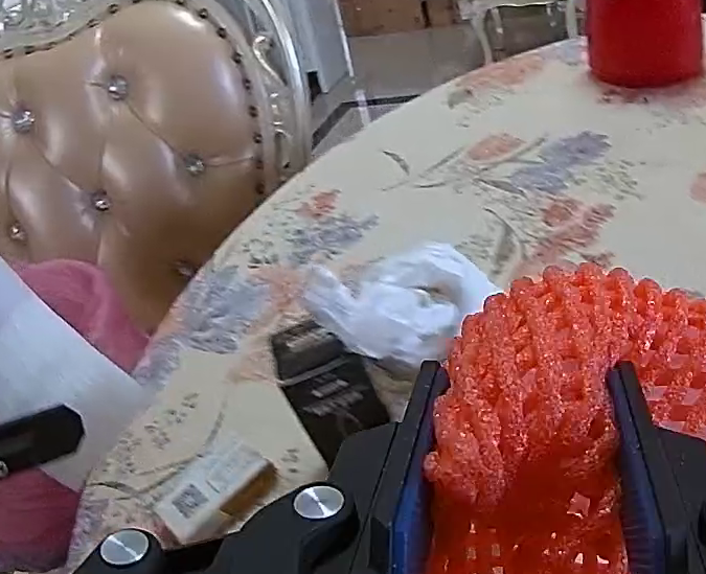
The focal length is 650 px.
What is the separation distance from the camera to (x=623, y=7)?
1.907 feet

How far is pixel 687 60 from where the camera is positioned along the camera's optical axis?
59.2cm

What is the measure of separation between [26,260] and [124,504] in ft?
1.592

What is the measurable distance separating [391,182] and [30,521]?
1.377ft

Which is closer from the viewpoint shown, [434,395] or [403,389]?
[434,395]

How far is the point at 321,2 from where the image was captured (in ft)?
10.780

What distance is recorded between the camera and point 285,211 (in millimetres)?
590

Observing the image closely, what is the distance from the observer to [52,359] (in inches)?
9.28

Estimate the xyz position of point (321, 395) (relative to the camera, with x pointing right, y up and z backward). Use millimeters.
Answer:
(-15, -47, -280)

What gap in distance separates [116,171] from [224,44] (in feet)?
0.612

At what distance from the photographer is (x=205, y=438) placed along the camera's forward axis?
0.383 meters

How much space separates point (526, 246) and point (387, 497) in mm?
388

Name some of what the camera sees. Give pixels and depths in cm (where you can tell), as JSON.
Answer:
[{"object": "orange foam net", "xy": [573, 476]}, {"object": "crumpled white bag", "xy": [416, 308], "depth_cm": 27.0}, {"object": "dark box", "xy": [327, 392], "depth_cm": 28.0}, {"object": "small carton", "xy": [212, 486], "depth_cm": 32.8}]

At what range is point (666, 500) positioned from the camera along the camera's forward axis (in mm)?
72

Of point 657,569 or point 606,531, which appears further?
point 606,531

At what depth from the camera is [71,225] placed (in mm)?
710

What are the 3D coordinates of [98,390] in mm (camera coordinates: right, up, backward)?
(-97, -39, -228)

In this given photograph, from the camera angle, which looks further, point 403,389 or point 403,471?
point 403,389
